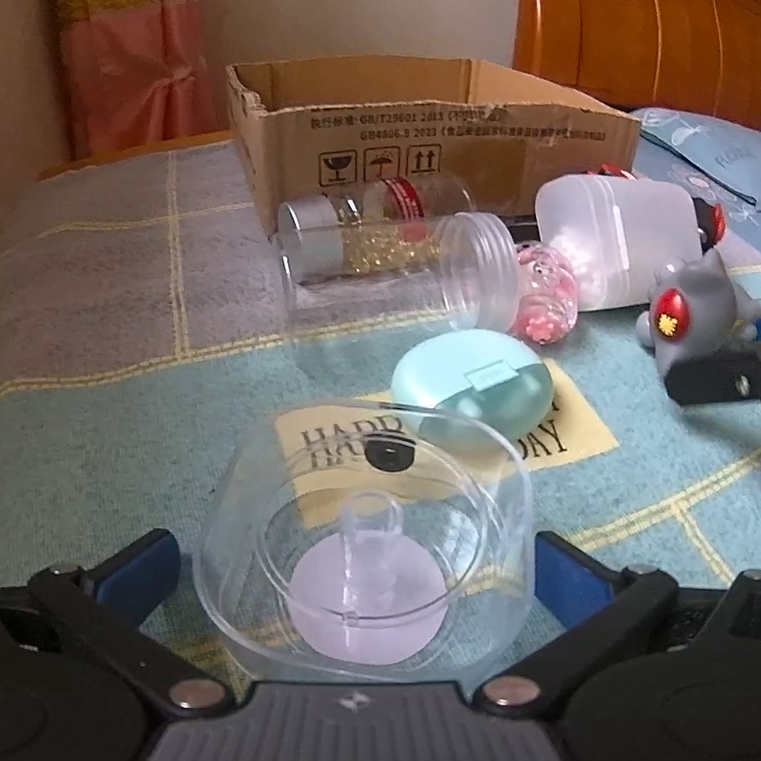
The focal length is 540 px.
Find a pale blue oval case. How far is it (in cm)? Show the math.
Position in the image: (485, 376)
Endpoints: (405, 353), (552, 401)
Apparent size = √((552 − 405)² + (401 − 353)²) = 155 px
Actual size ≈ 5.5 cm
Distance from the camera = focal length × actual size ÷ apparent size = 540 × 5.5 ÷ 155 = 19.2 cm
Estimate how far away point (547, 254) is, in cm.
22.5
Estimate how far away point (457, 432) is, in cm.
16.2
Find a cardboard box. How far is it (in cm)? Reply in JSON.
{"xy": [318, 123], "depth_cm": 23.4}
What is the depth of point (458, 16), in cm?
95.6
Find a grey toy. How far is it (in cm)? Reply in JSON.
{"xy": [701, 308], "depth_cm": 18.2}
